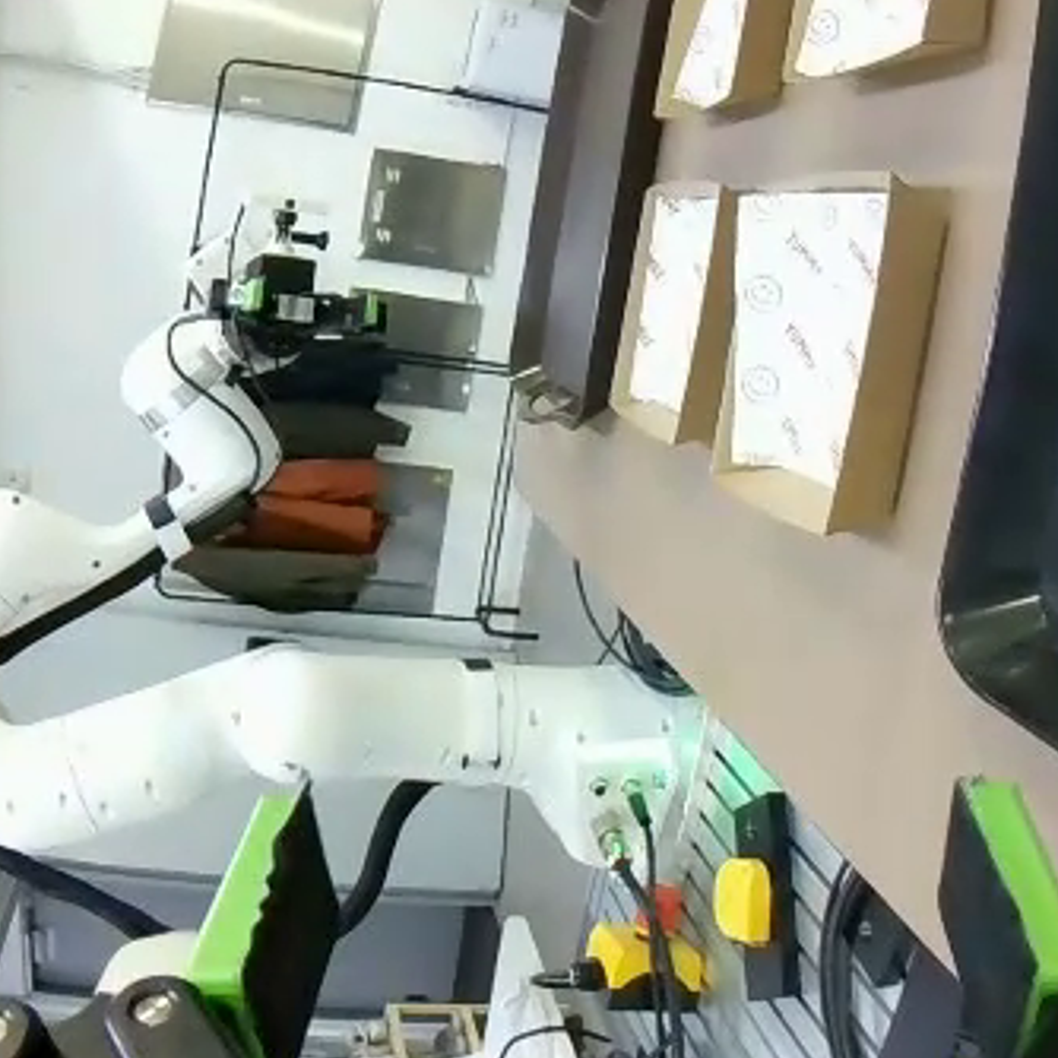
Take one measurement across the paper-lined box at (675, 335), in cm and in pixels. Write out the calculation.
Actual size ≈ 14.8 cm
Endpoints: (660, 438), (698, 184)
Size in the image = √((698 - 660)² + (438 - 184)²) = 257 px
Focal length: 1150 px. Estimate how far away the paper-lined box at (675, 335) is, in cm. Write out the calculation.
Depth = focal length · actual size / size in the image = 1150 · 14.8 / 257 = 66.2 cm
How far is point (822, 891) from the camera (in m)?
0.74
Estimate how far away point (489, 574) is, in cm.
465.7
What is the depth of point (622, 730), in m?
0.98
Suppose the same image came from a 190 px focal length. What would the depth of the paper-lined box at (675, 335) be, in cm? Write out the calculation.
Depth = focal length · actual size / size in the image = 190 · 14.8 / 257 = 10.9 cm
